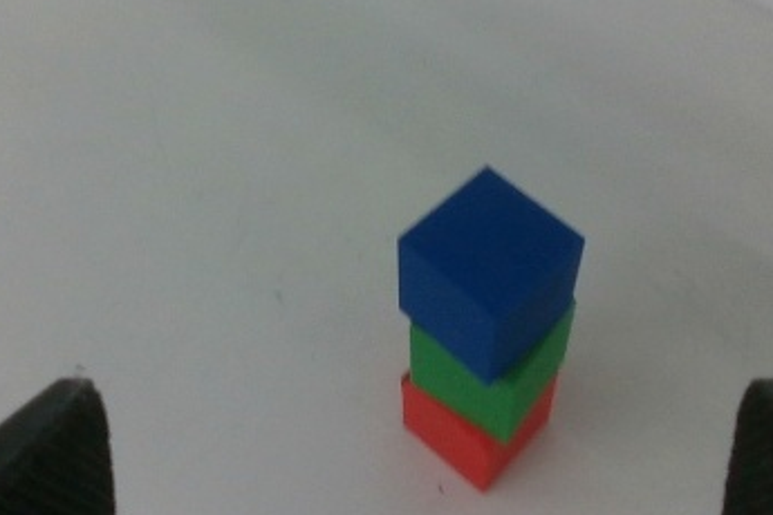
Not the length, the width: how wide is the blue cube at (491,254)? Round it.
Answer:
7 centimeters, roughly.
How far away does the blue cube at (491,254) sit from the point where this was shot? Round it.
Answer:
It's roughly 37 centimeters from the lens.
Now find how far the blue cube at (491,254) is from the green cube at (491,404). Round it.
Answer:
Just about 7 centimeters.
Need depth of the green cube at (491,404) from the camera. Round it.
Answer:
Around 41 centimeters.
